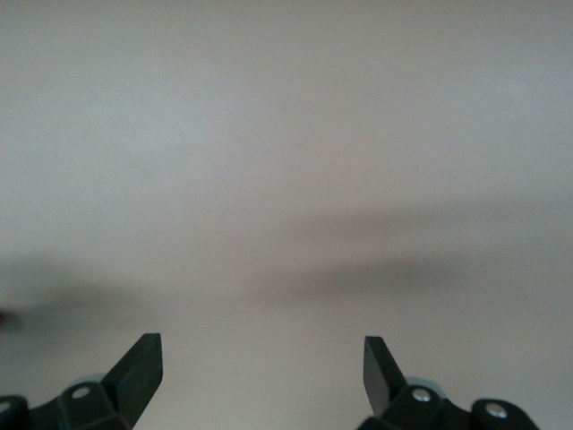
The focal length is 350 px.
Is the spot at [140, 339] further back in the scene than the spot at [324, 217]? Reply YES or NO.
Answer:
NO.
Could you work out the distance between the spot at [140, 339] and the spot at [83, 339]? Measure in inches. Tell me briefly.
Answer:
About 15.3 inches.
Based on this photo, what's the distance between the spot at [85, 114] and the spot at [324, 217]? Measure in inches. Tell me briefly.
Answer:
I get 12.2 inches.
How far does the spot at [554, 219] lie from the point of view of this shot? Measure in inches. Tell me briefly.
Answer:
I'd estimate 16.6 inches.
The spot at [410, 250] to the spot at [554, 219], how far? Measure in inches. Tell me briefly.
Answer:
~7.1 inches
